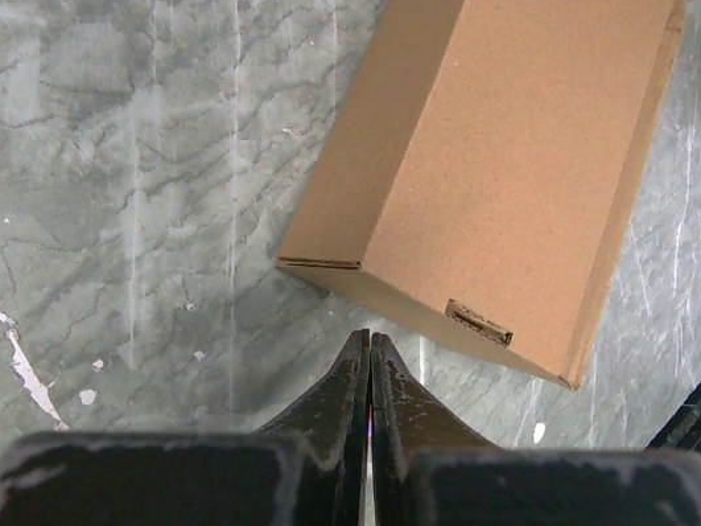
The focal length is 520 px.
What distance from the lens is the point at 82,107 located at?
138mm

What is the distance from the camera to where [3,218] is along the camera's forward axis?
13.0 centimetres

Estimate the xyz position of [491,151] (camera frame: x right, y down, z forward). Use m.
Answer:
(0.041, -0.032, 0.148)

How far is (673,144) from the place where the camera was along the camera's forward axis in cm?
31.3

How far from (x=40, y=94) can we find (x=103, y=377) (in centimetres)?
7.4

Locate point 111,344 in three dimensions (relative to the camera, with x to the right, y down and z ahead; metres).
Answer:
(-0.065, 0.022, 0.144)

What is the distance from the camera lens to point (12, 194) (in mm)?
131

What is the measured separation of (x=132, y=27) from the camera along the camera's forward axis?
144mm

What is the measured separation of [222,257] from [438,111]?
77mm

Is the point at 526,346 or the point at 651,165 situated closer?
the point at 526,346

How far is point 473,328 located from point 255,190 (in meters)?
0.079

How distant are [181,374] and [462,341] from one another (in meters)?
0.092

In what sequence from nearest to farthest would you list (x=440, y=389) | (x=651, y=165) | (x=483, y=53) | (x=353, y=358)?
(x=353, y=358)
(x=483, y=53)
(x=440, y=389)
(x=651, y=165)

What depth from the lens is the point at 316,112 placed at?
17.5 centimetres

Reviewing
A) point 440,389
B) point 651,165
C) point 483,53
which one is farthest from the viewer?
point 651,165

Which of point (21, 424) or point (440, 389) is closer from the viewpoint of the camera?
point (21, 424)

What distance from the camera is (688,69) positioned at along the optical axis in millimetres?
319

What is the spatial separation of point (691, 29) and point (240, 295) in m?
0.334

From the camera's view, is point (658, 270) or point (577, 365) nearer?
point (577, 365)

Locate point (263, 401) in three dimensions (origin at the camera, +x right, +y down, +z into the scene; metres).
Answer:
(-0.028, 0.045, 0.169)

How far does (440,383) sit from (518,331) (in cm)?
6.5

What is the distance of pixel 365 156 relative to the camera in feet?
0.491

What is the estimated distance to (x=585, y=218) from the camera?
0.568 feet
